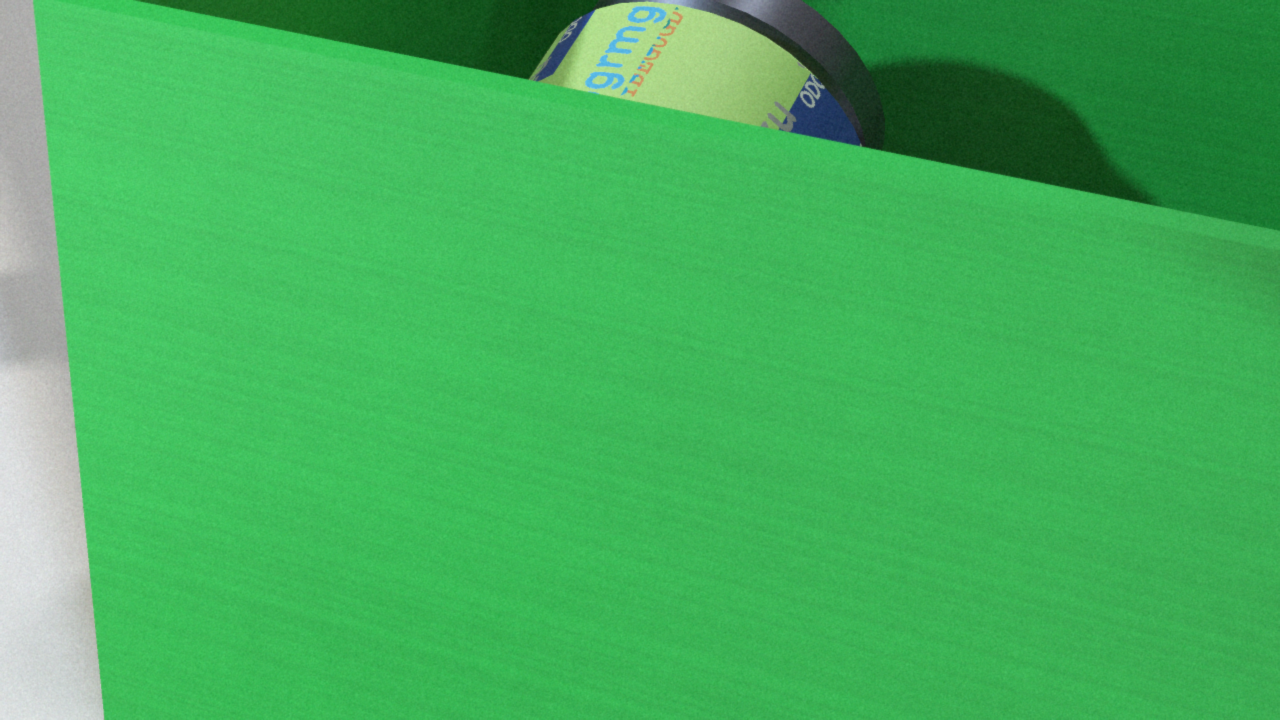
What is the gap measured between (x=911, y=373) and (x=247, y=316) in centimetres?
12.7

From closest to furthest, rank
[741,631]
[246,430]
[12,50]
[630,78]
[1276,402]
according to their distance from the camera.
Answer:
[1276,402] < [741,631] < [246,430] < [630,78] < [12,50]

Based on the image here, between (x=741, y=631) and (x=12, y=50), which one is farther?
(x=12, y=50)

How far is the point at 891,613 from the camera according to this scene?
0.399 metres

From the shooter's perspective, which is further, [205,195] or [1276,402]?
[205,195]

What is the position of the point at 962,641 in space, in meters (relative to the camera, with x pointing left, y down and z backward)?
(-0.054, 0.047, -0.395)

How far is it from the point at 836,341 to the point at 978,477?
1.24 inches

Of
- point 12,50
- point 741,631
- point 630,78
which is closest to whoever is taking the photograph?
point 741,631

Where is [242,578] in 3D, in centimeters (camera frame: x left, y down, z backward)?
(7.7, 4.2, -46.0)

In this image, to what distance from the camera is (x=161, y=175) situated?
0.424m

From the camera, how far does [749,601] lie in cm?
41.0

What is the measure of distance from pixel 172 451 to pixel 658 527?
0.102m

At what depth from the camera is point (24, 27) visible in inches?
39.67

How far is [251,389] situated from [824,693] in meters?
0.119

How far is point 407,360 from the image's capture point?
0.419 metres

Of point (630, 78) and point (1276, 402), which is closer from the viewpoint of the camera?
point (1276, 402)

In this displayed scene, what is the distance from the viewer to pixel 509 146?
39.0 centimetres

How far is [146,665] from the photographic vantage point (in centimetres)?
48.2

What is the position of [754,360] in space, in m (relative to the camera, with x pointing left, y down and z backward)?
(-0.019, 0.000, -0.388)

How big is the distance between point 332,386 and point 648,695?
8.0 cm

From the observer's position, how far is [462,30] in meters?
0.561

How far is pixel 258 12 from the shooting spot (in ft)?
1.562

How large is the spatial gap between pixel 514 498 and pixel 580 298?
45mm
